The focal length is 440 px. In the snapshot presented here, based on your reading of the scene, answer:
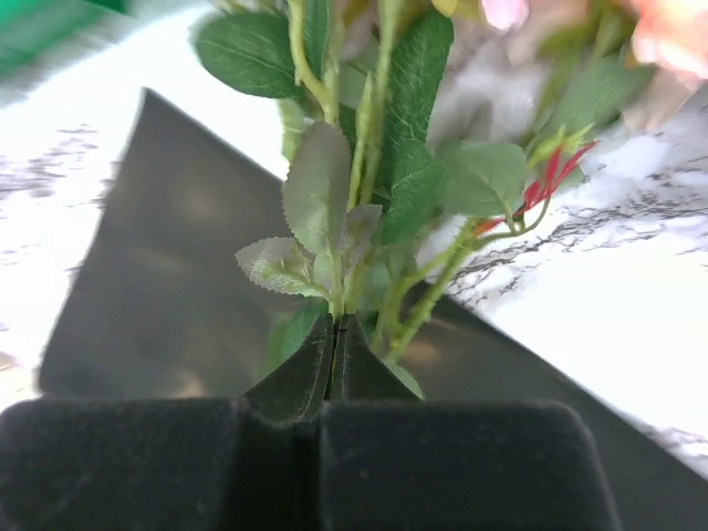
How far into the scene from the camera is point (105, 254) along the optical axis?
0.283 meters

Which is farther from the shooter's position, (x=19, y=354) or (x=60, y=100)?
(x=19, y=354)

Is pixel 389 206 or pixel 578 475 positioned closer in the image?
pixel 578 475

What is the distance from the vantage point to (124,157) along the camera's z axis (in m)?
0.257

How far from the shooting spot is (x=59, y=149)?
0.270 m

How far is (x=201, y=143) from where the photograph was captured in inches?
9.43

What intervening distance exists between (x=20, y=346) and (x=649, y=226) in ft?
1.394

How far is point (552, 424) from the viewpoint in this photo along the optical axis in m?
0.033

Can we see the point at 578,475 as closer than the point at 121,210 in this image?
Yes

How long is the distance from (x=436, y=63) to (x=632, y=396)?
18.5cm

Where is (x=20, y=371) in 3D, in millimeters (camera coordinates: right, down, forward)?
(-269, 82, 343)

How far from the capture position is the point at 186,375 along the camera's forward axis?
291 mm

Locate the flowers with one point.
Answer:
(333, 189)

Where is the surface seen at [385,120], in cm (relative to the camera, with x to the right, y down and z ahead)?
(1.0, -5.1, 15.0)

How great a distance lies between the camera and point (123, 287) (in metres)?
0.286

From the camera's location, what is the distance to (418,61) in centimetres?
14.1

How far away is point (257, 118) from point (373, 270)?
11.0 centimetres

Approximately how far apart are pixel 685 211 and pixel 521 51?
0.098 meters
